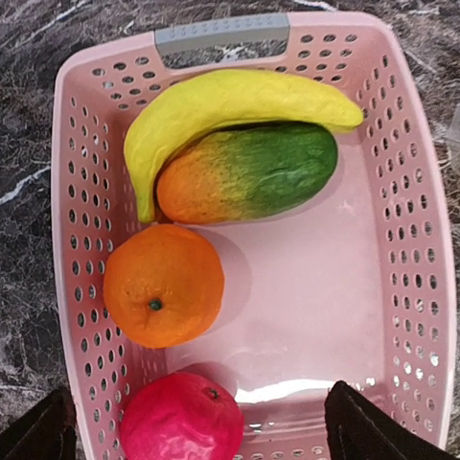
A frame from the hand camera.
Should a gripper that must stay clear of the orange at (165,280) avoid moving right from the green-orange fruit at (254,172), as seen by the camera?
no
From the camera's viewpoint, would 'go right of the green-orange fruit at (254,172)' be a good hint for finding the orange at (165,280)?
no
